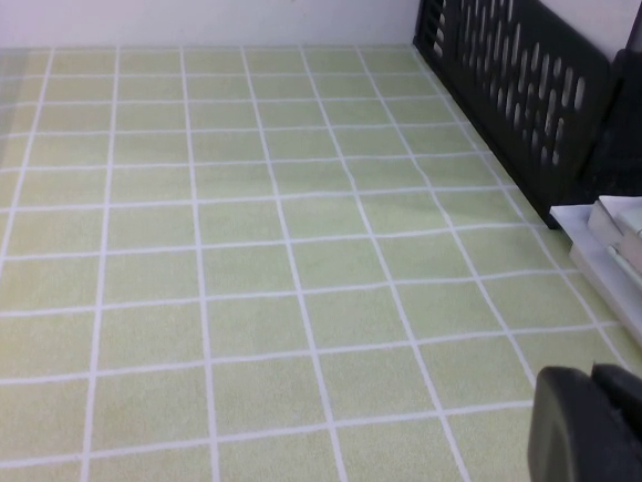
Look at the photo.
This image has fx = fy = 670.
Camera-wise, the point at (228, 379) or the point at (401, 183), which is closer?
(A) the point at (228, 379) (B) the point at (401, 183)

A

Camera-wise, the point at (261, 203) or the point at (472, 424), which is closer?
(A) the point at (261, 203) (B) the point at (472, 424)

B

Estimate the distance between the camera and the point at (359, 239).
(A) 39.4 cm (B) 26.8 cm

A

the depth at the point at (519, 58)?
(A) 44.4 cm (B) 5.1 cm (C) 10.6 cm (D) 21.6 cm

A

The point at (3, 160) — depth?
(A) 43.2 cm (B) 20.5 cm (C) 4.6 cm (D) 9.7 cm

A

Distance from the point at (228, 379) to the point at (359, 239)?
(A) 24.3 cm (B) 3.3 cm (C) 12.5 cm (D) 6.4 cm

C

